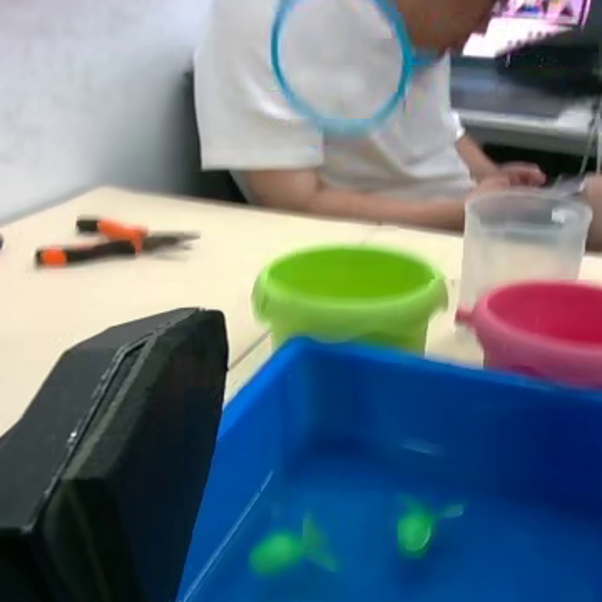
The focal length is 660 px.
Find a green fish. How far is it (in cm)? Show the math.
Position in the image: (281, 550)
Endpoints: (261, 574), (324, 541)
Apparent size = √((324 - 261)² + (574 - 541)²) = 71 px
True size ≈ 3.3 cm
Depth = focal length · true size / apparent size = 660 · 3.3 / 71 = 30.7 cm
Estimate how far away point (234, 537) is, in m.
0.297
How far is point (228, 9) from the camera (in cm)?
78.6
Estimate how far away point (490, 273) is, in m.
0.452
